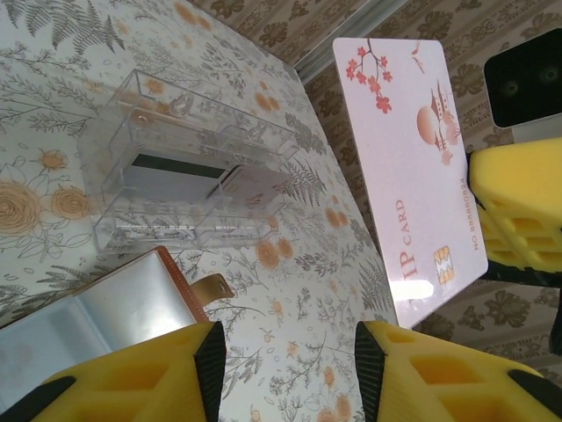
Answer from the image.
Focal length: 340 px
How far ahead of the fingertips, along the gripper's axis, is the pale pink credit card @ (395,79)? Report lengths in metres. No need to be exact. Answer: About 0.04 metres
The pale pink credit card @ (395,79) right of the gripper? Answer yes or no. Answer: Yes
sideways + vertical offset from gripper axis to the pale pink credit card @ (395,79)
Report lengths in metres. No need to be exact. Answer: Right by 0.03 metres, then up by 0.06 metres
